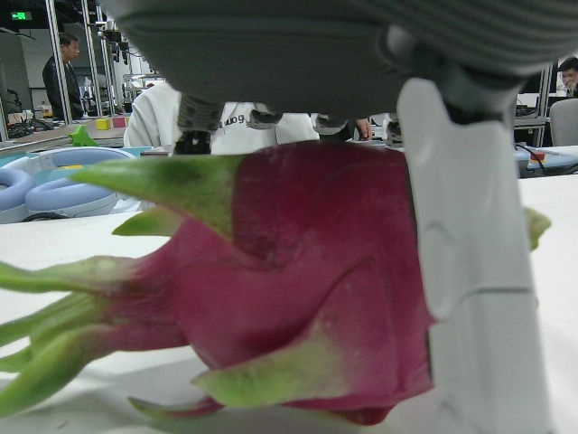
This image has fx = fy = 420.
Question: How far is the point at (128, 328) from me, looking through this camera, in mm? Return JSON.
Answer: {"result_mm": 138}

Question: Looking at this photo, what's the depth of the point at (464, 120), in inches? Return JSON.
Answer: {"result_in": 2.7}

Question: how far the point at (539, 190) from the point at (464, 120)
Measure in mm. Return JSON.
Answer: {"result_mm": 509}

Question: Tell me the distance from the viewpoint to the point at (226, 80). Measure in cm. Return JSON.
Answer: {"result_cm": 9.4}

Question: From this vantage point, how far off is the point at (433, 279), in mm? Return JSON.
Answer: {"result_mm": 71}

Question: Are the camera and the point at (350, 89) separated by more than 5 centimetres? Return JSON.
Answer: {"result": true}

